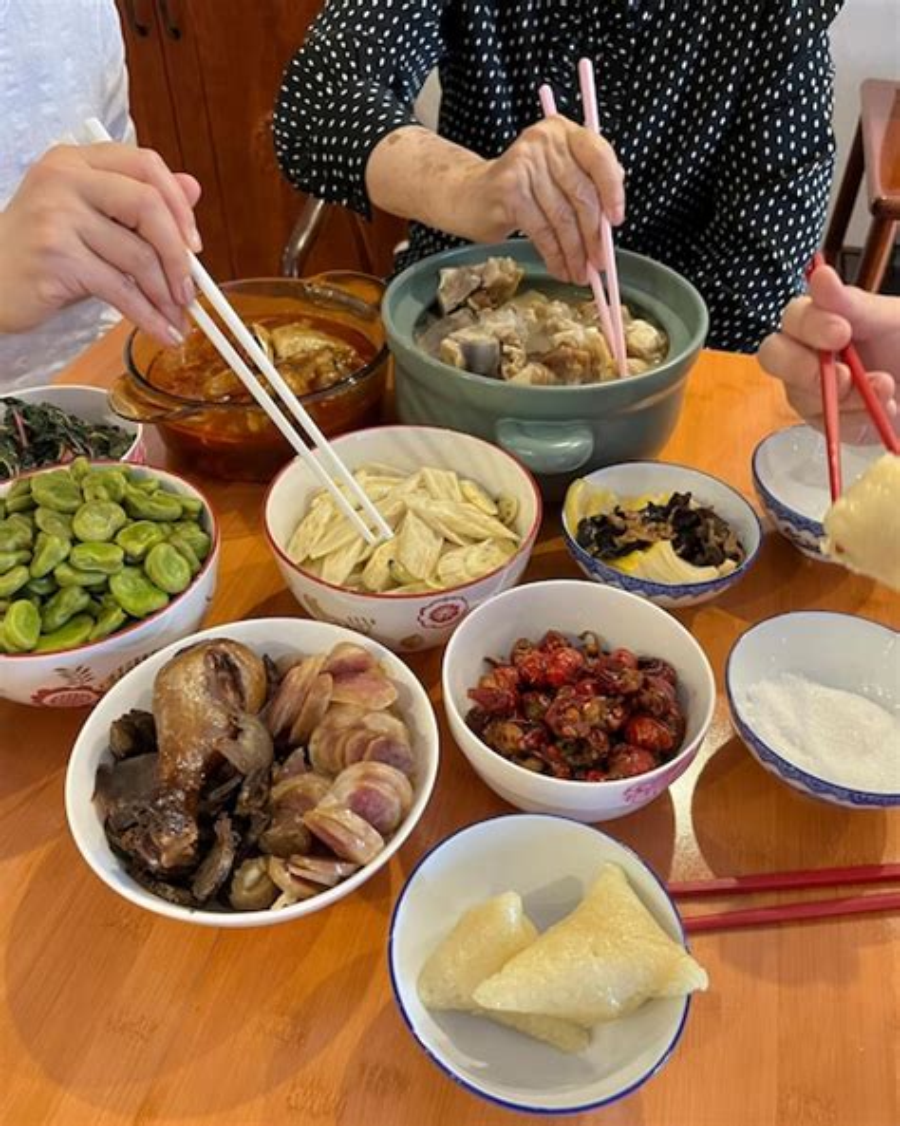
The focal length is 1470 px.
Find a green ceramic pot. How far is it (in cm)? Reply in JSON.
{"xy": [549, 411], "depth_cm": 83.3}
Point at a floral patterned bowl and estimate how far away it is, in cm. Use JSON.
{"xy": [403, 608], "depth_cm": 75.8}
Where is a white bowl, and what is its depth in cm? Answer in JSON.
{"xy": [139, 697], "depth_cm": 72.6}
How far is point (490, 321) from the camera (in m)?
0.90
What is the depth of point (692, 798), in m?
0.74
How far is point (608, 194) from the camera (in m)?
0.84
